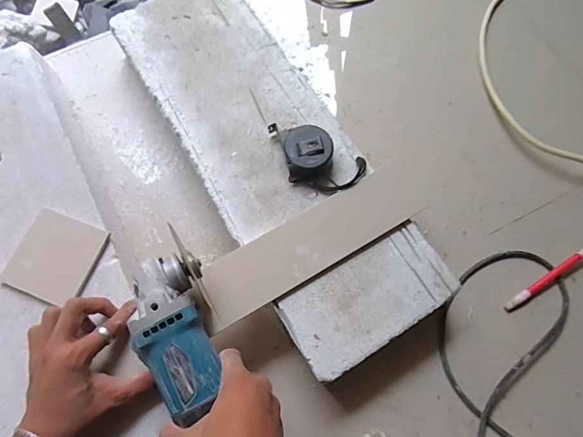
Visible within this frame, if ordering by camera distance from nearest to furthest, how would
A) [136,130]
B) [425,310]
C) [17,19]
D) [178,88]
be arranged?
[425,310] < [178,88] < [136,130] < [17,19]

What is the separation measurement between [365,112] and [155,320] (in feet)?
1.422

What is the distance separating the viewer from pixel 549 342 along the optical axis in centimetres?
48.8

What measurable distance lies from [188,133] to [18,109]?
24.0 centimetres

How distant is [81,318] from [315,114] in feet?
1.226

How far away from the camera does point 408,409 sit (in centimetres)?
47.0

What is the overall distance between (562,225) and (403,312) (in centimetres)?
28.8

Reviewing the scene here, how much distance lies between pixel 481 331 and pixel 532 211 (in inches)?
7.61

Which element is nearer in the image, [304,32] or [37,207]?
[37,207]

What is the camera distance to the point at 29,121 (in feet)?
1.717

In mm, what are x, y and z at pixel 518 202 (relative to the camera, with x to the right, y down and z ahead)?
(331, -23, 557)

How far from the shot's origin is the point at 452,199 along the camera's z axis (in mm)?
556

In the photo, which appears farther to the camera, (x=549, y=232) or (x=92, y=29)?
(x=92, y=29)

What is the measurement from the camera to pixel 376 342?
0.431 meters

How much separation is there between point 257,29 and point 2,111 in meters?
0.371

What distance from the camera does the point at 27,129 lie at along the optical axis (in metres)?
0.521

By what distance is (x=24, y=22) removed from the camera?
2.277 feet

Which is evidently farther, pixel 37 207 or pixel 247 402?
pixel 37 207

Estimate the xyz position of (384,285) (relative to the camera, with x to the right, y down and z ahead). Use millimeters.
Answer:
(109, 79, 452)

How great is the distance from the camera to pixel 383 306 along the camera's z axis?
1.455 ft

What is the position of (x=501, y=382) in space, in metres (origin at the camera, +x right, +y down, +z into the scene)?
(0.259, 0.202, 0.471)

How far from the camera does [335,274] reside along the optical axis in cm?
45.6

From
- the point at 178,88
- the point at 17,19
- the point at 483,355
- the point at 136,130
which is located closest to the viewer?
the point at 483,355
